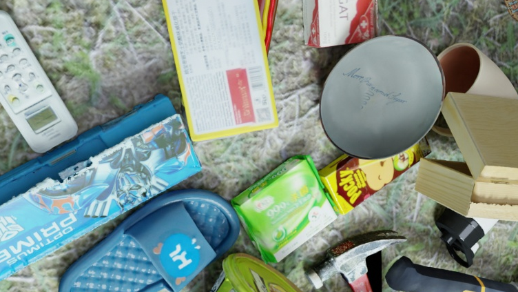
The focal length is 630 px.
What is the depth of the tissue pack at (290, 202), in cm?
76.2
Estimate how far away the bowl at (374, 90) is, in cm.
74.4
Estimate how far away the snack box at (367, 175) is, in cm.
80.1
